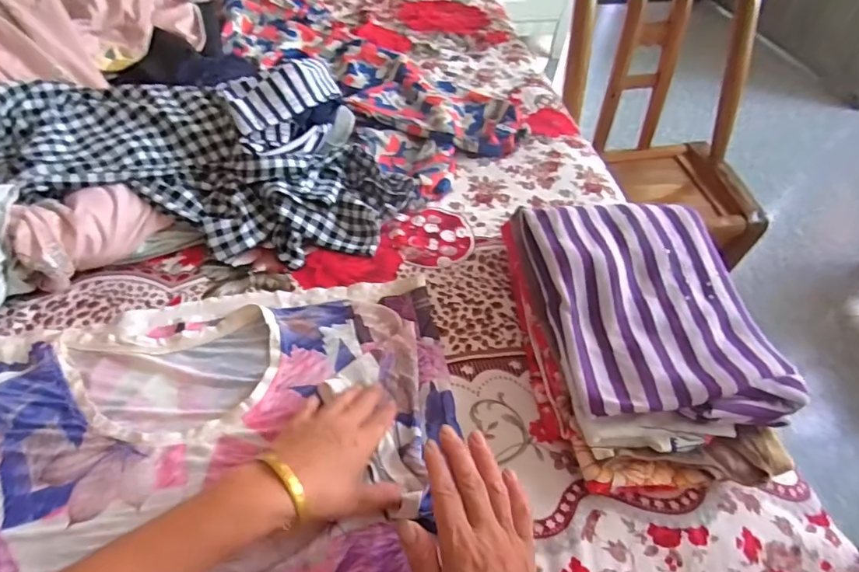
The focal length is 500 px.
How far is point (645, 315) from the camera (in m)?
0.438
